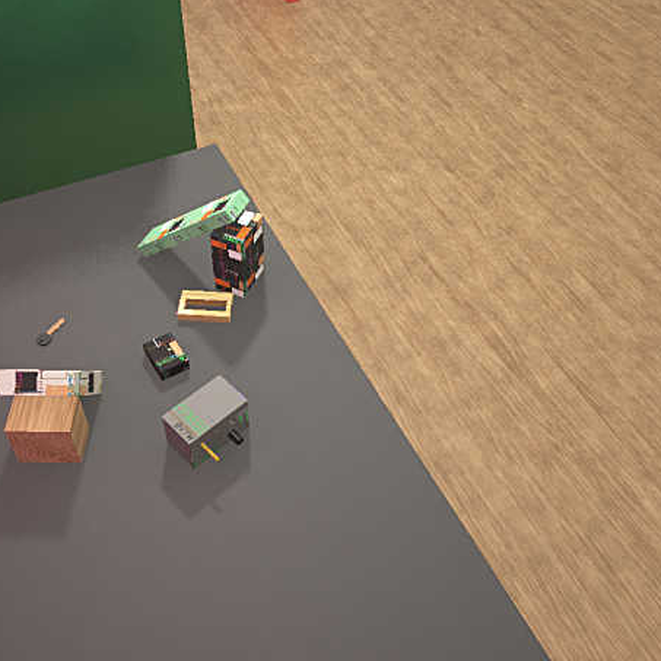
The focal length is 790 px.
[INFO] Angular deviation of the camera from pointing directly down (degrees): 40°
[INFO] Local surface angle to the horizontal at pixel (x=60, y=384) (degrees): 36°
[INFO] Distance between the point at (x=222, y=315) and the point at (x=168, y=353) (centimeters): 9.9 cm
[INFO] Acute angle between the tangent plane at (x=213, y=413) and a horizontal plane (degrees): 1°
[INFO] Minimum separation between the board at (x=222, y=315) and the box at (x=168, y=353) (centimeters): 3.8 cm
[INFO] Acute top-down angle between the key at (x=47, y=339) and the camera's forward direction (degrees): 26°
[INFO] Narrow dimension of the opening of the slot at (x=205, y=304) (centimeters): 2.0 cm
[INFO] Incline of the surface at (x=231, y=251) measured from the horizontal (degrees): 90°
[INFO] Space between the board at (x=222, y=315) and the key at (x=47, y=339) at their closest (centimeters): 16.0 cm
